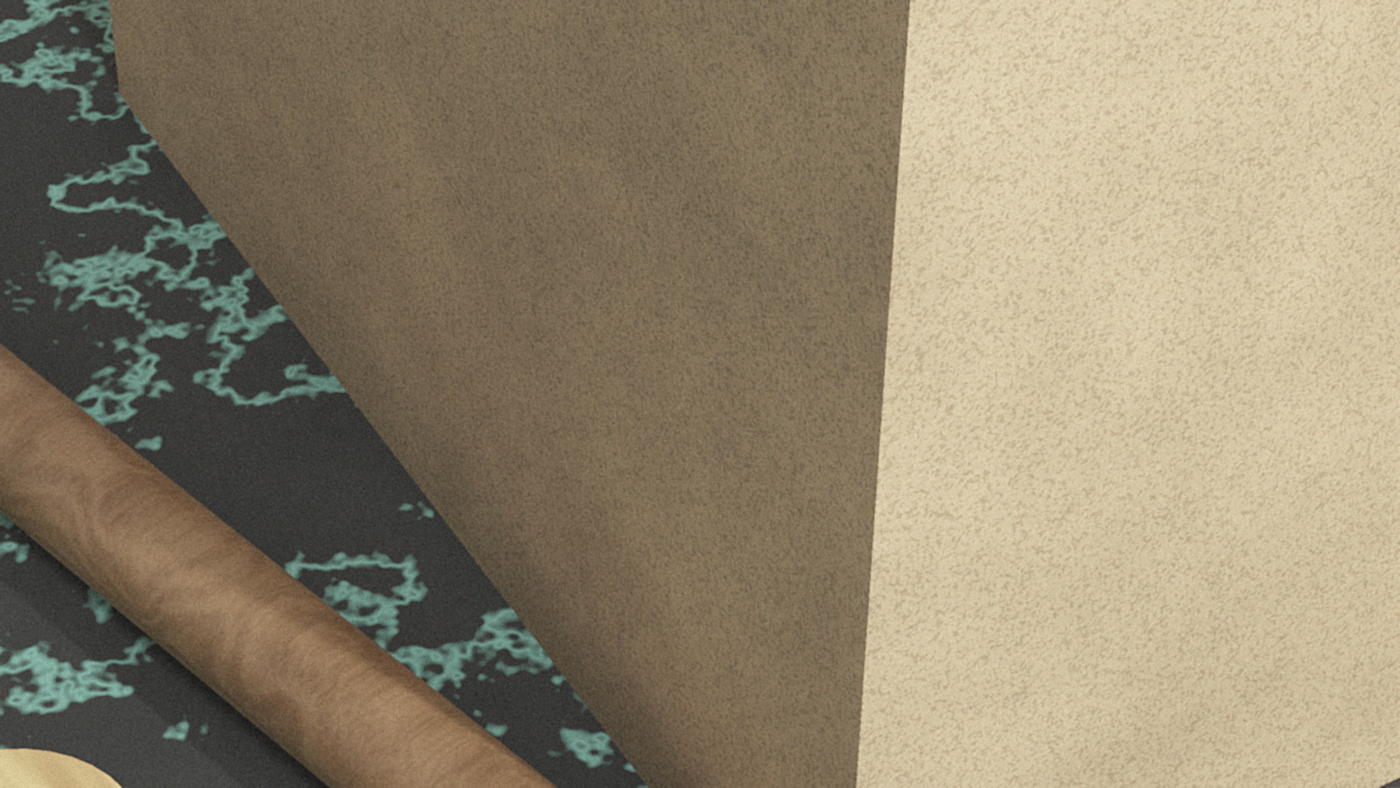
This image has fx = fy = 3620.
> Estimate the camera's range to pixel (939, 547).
Roughly 54.0 cm
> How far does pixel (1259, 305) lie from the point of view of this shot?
Roughly 54.5 cm
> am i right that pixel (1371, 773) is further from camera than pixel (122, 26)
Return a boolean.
False
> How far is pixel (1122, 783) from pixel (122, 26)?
Roughly 29.9 cm
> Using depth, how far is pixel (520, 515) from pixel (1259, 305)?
Roughly 16.8 cm
